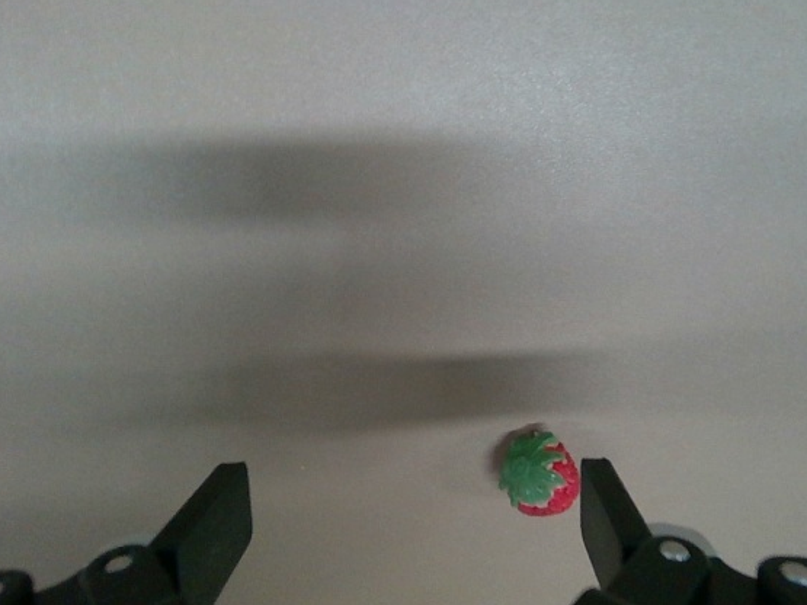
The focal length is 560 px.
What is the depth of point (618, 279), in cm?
22.3
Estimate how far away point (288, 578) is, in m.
0.24
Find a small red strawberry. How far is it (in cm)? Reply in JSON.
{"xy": [538, 469], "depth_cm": 21.5}
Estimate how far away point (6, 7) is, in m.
0.19
